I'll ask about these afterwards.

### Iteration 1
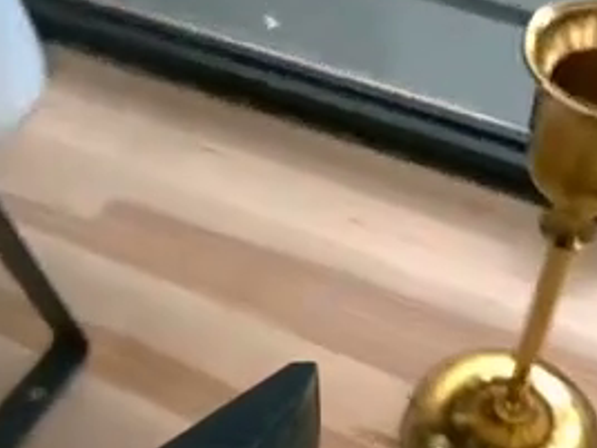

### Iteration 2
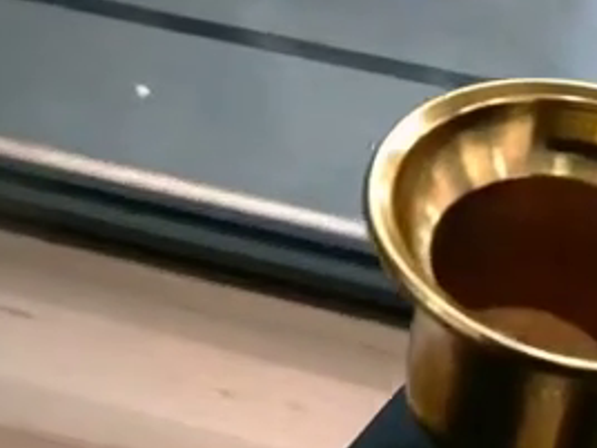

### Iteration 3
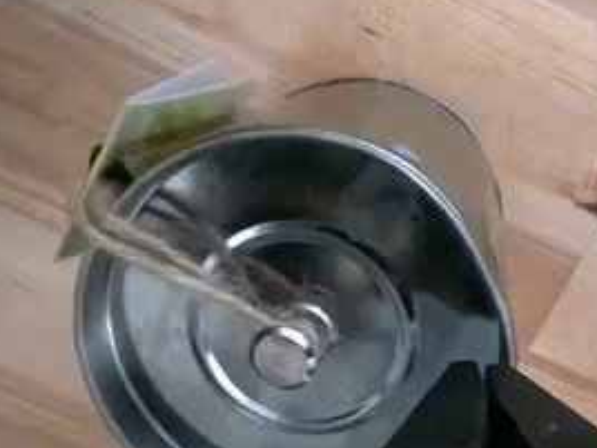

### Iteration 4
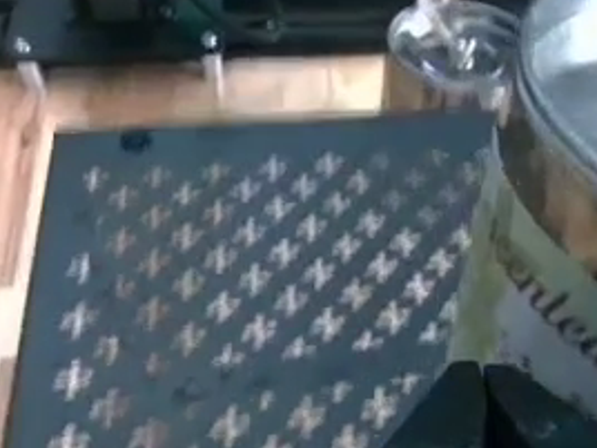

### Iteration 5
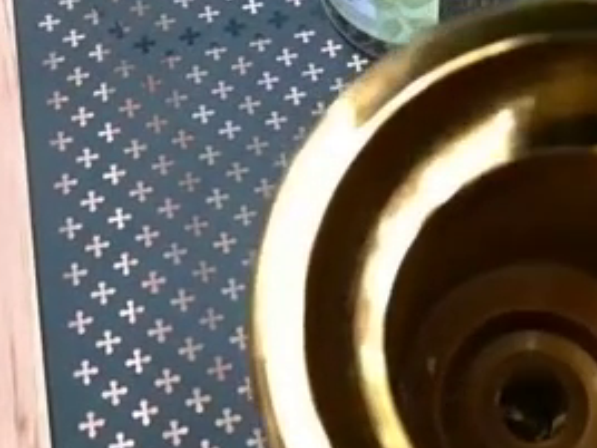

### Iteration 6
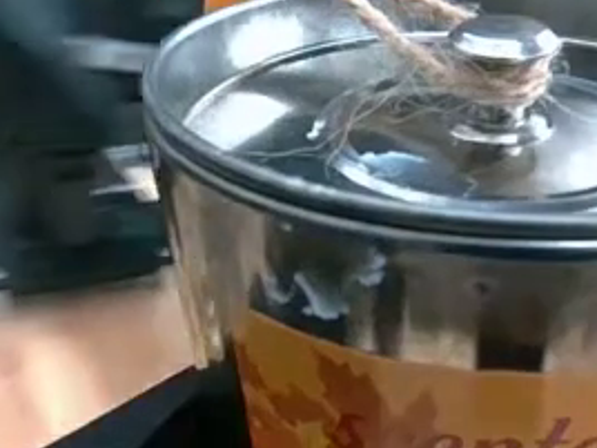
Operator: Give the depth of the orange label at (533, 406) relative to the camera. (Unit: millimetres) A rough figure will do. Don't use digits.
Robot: Fifty-nine millimetres.
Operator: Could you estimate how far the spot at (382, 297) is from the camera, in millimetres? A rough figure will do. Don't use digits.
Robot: Fifty-nine millimetres.
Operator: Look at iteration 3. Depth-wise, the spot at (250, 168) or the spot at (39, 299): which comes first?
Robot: The spot at (250, 168).
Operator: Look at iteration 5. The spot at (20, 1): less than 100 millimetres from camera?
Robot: No.
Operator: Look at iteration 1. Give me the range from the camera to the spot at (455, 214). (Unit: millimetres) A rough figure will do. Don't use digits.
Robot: Two hundred ninety-four millimetres.
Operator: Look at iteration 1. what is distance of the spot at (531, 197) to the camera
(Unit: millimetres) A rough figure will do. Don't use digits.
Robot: Two hundred ninety-three millimetres.
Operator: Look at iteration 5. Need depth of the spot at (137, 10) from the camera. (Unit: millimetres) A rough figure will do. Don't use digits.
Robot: Two hundred seventy-eight millimetres.
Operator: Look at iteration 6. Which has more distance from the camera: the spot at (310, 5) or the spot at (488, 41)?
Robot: The spot at (310, 5).
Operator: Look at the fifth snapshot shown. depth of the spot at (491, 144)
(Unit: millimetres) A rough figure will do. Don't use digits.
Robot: Seventy-nine millimetres.
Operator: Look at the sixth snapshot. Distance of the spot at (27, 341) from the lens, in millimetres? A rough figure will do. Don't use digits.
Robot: Four hundred thirty-eight millimetres.
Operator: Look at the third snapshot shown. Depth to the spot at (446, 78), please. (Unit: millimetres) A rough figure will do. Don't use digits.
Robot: One hundred ninety-one millimetres.
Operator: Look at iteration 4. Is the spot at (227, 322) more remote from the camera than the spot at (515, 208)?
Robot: Yes.
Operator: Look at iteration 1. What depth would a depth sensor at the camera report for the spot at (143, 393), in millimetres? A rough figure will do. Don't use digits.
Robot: Two hundred sixty millimetres.
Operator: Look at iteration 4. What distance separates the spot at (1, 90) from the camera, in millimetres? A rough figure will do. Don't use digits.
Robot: Four hundred seventy-one millimetres.
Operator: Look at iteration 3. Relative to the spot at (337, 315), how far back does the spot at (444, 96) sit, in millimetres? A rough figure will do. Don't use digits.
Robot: Seventy-four millimetres.
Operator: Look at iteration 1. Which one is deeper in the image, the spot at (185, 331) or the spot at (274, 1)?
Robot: The spot at (274, 1).
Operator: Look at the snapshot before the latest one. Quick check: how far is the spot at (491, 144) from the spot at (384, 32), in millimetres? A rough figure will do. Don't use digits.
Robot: One hundred seventy-two millimetres.
